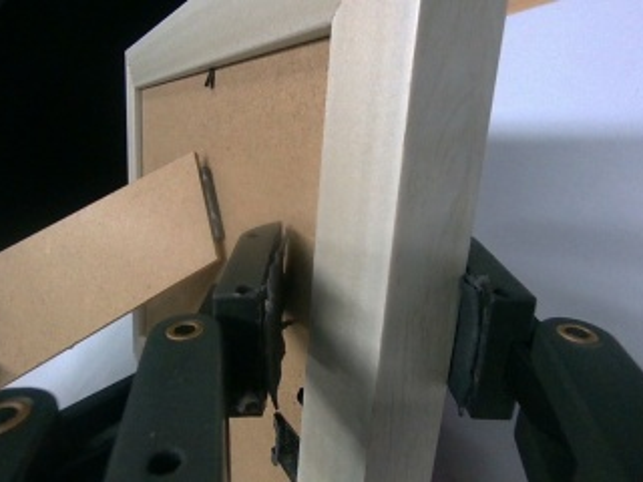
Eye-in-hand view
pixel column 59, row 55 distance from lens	79.0 cm
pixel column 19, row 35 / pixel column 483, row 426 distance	94.9 cm
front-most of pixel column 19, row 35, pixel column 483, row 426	pixel column 483, row 426
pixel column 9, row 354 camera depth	18.9 cm
